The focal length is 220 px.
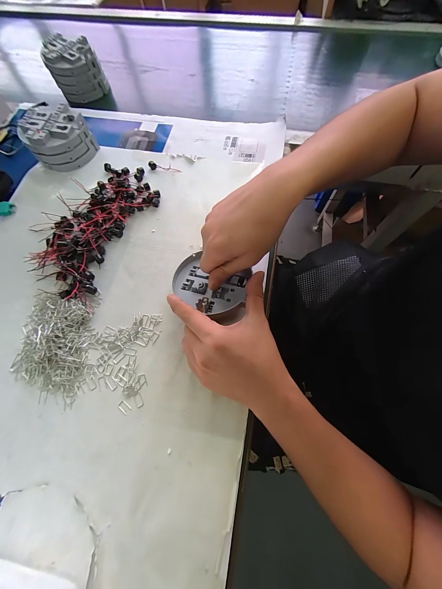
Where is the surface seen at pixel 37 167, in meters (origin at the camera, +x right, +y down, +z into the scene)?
(-0.329, -0.229, 0.395)

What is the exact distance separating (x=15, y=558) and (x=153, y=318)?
260 millimetres

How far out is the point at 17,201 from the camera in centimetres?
37.1

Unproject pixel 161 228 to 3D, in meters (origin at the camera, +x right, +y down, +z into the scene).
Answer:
(-0.095, -0.106, 0.353)

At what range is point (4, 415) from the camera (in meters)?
0.26

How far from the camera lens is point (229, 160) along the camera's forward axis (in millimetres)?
397

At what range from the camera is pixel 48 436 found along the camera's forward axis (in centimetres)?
25.2

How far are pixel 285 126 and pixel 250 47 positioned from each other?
0.33 metres

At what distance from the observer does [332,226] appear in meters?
1.07

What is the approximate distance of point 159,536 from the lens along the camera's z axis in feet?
0.71

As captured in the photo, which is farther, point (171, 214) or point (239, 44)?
point (239, 44)

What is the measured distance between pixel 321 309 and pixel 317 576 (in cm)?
111.4

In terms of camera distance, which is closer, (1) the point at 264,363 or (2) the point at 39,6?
(1) the point at 264,363

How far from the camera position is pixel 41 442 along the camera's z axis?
0.25 metres

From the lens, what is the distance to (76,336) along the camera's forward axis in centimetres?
28.5

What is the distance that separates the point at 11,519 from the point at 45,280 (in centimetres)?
27.2

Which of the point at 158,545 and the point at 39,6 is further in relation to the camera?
the point at 39,6

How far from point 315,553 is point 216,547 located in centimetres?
105.9

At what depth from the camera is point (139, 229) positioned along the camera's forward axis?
352 millimetres

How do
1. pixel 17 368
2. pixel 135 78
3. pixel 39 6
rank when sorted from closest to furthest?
pixel 17 368
pixel 135 78
pixel 39 6

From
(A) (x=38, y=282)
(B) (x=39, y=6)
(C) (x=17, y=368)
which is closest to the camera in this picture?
(C) (x=17, y=368)

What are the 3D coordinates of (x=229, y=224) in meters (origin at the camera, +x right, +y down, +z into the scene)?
(0.009, -0.070, 0.220)

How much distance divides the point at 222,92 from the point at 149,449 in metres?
0.67
